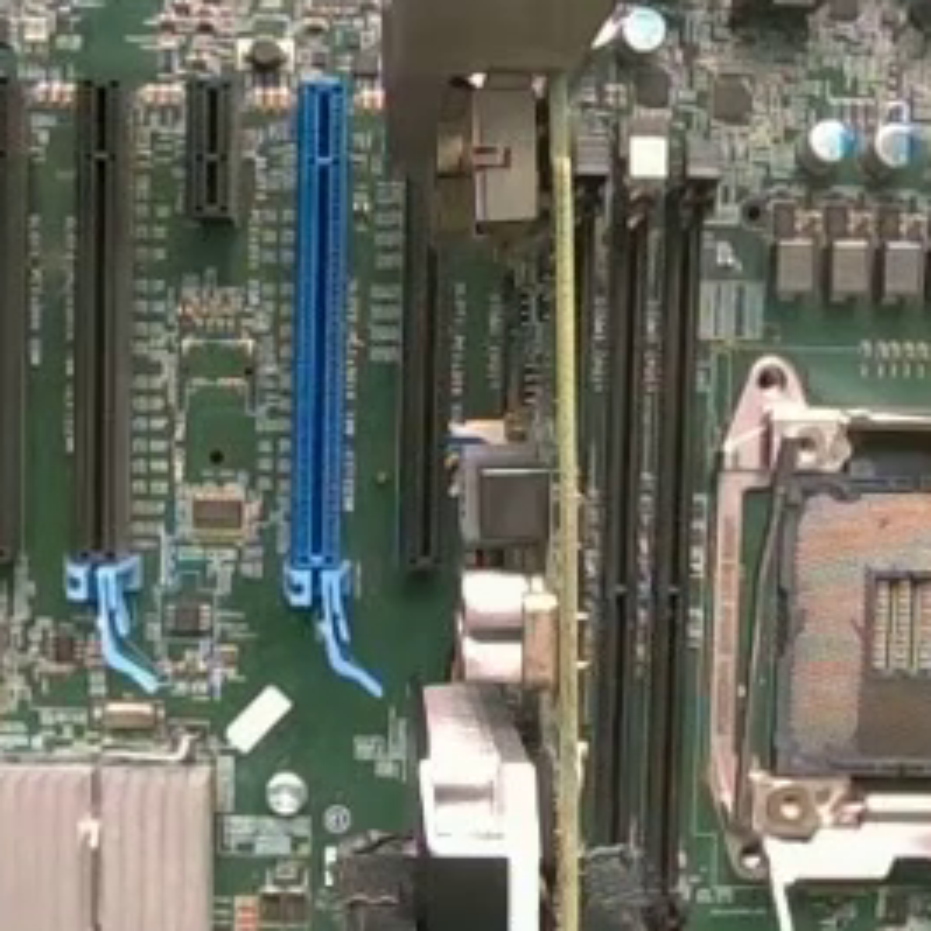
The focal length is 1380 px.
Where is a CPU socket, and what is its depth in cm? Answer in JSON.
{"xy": [918, 607], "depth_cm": 27.1}
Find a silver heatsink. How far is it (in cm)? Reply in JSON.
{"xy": [96, 869], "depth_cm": 26.6}
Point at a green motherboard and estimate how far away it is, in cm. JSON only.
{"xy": [162, 505], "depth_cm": 26.7}
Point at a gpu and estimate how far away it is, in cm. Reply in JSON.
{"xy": [502, 155], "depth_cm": 13.6}
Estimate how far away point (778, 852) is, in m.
0.263
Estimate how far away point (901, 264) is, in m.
0.261
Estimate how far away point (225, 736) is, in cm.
27.0
